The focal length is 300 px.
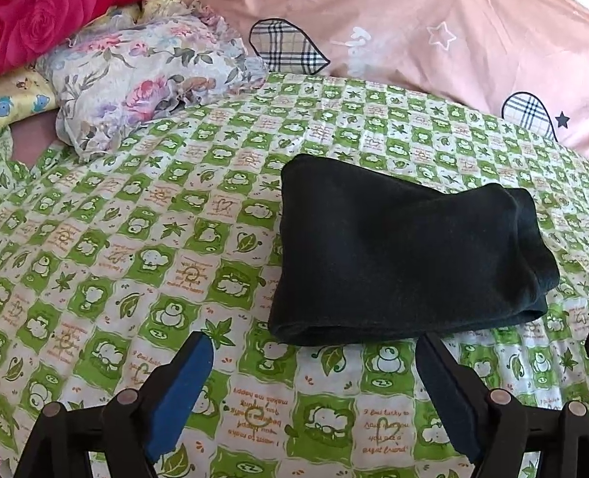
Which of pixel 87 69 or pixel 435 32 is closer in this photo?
pixel 87 69

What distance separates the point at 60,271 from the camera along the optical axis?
0.22 m

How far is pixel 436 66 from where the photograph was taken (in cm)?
47.0

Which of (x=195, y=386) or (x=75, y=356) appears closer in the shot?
(x=195, y=386)

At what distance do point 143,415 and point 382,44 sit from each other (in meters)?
0.63

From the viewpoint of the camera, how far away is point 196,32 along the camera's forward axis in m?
0.48

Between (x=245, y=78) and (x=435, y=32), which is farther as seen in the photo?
(x=245, y=78)

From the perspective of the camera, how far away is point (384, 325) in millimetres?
167

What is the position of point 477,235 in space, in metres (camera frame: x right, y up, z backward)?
(0.145, 0.004, -0.206)

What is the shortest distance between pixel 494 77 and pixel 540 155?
18.7 cm

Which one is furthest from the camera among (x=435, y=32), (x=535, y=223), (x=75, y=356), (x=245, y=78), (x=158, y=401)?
(x=245, y=78)

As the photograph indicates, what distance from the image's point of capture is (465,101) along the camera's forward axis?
1.632 ft

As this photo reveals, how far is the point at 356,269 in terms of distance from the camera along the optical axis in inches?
7.08

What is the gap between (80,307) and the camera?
0.20m

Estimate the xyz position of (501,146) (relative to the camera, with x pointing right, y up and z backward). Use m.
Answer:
(0.385, 0.180, -0.444)

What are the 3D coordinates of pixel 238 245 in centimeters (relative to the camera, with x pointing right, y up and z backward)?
(-5.0, -0.5, -26.4)

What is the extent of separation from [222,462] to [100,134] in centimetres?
44.6

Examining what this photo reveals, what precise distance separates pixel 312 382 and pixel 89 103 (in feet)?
1.56

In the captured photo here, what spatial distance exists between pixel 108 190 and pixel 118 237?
0.09m

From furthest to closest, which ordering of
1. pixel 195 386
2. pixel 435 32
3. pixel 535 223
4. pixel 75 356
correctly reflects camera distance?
pixel 435 32
pixel 535 223
pixel 75 356
pixel 195 386

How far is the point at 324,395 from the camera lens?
0.17 m

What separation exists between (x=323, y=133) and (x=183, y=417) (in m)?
0.41

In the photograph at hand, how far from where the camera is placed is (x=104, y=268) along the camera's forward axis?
23.1 centimetres
